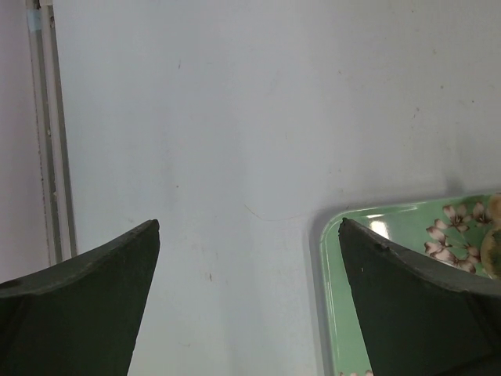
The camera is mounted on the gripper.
the green flowered tray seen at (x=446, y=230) forward distance from tips along the approach axis (cm):
13.5
fingertip-to-green flowered tray lateral offset (cm; count left as positive):
-26.3
